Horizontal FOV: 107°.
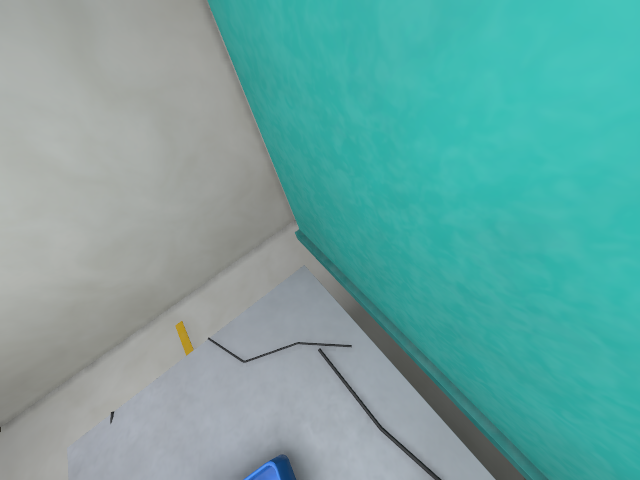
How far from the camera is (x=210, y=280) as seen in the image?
205.3cm

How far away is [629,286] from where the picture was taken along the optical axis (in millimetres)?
216

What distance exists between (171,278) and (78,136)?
1.06 m

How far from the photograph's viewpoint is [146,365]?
5.691 feet

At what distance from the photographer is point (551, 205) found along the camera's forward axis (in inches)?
8.95

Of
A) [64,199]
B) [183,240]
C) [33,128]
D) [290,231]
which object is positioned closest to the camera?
[33,128]

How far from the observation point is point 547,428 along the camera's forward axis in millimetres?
473

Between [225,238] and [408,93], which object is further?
[225,238]

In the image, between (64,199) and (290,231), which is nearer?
(64,199)

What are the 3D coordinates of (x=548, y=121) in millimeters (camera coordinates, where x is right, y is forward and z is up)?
(183, 192, 95)

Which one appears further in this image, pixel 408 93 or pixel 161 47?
pixel 161 47

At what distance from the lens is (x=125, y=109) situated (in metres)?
1.09

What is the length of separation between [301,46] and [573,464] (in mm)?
923

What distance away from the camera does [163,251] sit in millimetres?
1630

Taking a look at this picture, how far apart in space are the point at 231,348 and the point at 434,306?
785mm

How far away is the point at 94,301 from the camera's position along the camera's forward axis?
154.1cm

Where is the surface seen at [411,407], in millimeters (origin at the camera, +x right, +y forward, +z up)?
(287, 753, -526)

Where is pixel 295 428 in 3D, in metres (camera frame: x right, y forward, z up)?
(-0.079, 0.773, -0.608)

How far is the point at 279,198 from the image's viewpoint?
1994 millimetres

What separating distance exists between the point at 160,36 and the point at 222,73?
278 mm

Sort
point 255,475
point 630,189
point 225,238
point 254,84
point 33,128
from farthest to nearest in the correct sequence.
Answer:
1. point 225,238
2. point 33,128
3. point 255,475
4. point 254,84
5. point 630,189

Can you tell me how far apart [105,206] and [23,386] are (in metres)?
1.45

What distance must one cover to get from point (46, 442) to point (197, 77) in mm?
2453
